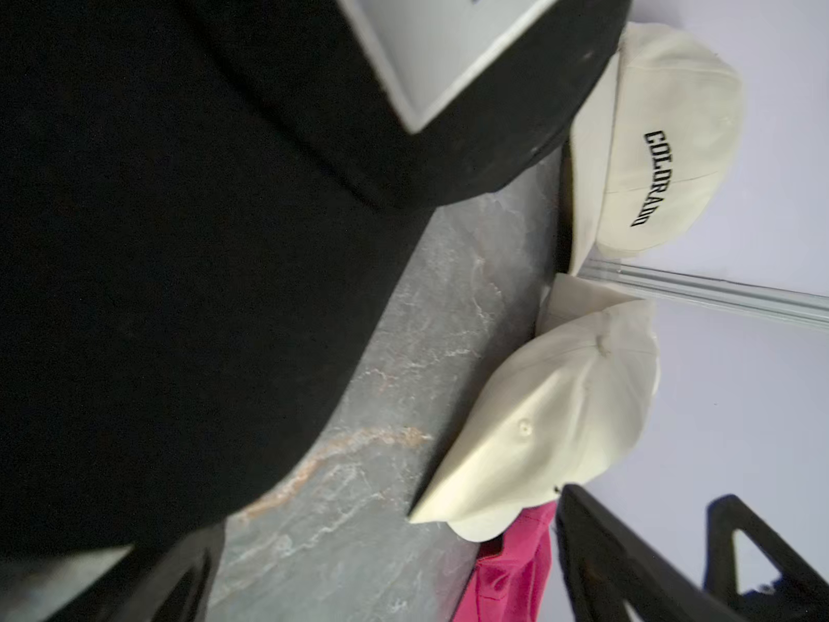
Query: The cap @ <656, 126> relative to the end effector axis, up/down, as seen from the wrist camera? Tell me briefly.
Result: Jog 8 cm up.
Query: How far apart sideways are the gripper tips and the cap @ <656, 126>, and in what direction? Tell me briefly.
Result: Something like 23 cm to the right.
Query: How far forward must the end effector still travel before its fingertips draw even with the cap @ <656, 126>? Tell me briefly.
Result: Roughly 26 cm.
